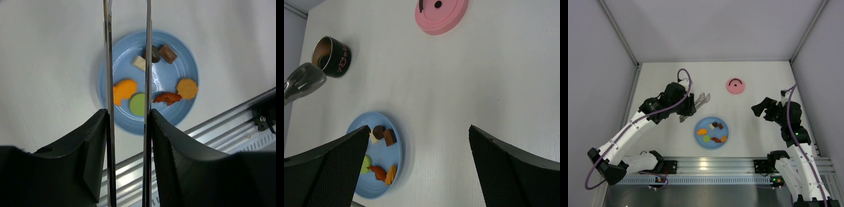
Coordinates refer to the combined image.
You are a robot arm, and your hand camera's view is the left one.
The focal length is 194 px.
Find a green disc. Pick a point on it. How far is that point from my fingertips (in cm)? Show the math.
Where the fingertips would meet: pixel (127, 113), depth ≈ 14.9 cm
Green disc: pixel (138, 103), depth ≈ 37.3 cm
Ahead = object depth - fingertip depth = 37.3 - 14.9 = 22.4 cm
Right of the fingertips ≈ 2.1 cm
Down from the fingertips ≈ 0.9 cm
Total distance = √(ahead² + right² + down²) = √(22.4² + 2.1² + 0.9²) = 22.5 cm
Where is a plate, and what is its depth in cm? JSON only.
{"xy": [188, 64], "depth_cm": 38.3}
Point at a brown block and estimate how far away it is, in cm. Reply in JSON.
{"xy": [167, 53], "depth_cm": 36.3}
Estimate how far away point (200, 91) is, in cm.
41.7
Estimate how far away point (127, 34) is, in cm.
36.3
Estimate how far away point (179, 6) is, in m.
0.379
